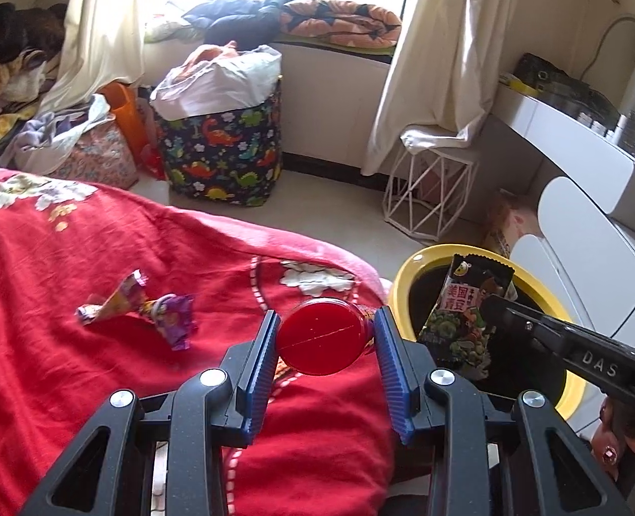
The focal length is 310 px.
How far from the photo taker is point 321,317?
10.8 centimetres

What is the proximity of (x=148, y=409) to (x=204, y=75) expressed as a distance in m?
1.067

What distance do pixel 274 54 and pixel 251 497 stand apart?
130.2 cm

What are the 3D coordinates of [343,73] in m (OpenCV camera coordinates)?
(0.110, -0.808, 1.188)

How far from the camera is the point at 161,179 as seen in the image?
1319mm

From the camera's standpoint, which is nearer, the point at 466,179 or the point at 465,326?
the point at 465,326

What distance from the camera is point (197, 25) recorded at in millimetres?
1100

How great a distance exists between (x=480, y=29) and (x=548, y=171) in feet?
2.453

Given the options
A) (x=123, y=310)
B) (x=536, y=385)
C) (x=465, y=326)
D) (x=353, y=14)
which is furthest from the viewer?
(x=353, y=14)

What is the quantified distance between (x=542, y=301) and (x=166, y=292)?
18.18 inches

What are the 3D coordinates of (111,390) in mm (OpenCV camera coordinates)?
(-161, 105, 187)

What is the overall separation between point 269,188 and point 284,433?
118.4 centimetres

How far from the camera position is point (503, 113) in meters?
0.954

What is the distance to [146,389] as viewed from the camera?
0.196 meters

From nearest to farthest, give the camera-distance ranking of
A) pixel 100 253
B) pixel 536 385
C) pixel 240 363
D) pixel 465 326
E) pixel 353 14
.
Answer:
1. pixel 240 363
2. pixel 465 326
3. pixel 100 253
4. pixel 536 385
5. pixel 353 14

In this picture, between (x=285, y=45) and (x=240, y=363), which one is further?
(x=285, y=45)

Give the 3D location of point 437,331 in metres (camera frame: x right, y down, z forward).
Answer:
(0.084, 0.052, 0.203)

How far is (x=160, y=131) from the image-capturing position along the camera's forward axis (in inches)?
40.72

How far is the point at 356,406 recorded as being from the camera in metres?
0.231

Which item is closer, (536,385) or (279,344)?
(279,344)

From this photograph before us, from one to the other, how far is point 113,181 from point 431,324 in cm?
140.1

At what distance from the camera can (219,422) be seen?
0.214 ft

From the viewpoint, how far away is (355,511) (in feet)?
0.540
